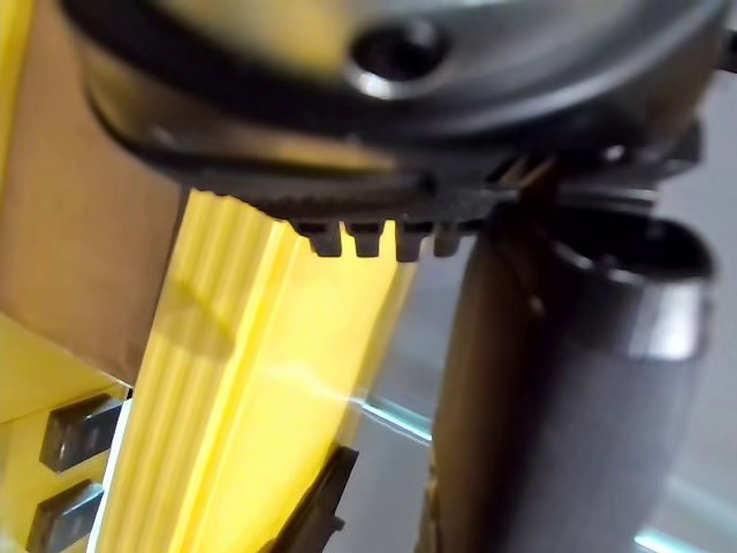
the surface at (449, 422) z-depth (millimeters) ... 64
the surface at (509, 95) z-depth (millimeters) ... 45
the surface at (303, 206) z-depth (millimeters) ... 70
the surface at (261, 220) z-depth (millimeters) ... 140
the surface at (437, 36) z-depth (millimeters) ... 42
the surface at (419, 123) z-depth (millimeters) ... 47
